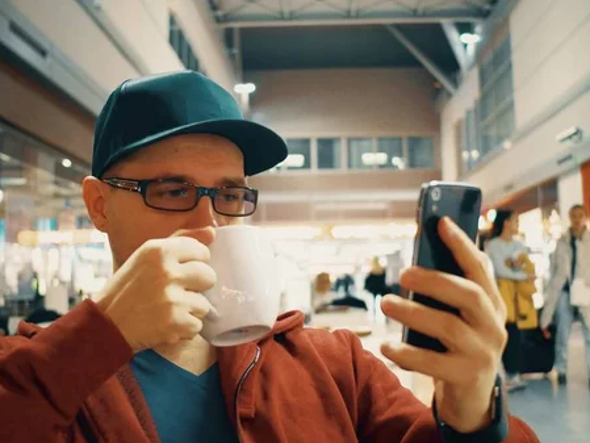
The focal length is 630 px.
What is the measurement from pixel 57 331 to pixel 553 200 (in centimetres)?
1353

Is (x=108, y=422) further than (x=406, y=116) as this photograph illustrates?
No

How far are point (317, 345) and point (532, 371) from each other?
17.2ft

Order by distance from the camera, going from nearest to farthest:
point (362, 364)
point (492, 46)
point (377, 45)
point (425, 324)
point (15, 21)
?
point (425, 324)
point (362, 364)
point (15, 21)
point (492, 46)
point (377, 45)

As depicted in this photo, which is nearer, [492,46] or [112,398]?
[112,398]

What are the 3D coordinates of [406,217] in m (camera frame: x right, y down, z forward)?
(3.82, -0.14, 21.53)

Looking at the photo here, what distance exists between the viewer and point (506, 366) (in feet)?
17.9

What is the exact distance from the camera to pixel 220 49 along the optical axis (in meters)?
17.0

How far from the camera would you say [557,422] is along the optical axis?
13.6 feet

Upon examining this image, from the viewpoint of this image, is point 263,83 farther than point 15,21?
Yes

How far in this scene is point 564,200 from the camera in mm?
12202

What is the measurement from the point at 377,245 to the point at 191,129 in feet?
68.6

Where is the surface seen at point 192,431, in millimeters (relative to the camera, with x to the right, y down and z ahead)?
(-181, 372, 1107)

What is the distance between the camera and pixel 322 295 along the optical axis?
658cm

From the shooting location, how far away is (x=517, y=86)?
14097 millimetres

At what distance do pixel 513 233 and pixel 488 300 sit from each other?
16.9ft

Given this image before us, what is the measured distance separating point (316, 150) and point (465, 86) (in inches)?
229

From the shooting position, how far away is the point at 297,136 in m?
22.1

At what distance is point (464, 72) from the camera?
1837cm

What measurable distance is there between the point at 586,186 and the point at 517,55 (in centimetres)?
416

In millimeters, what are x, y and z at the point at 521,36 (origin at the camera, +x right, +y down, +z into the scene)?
(4859, -3985, 13557)

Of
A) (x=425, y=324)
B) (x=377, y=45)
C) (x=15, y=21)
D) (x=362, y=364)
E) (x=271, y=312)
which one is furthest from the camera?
(x=377, y=45)

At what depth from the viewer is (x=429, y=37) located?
63.0ft
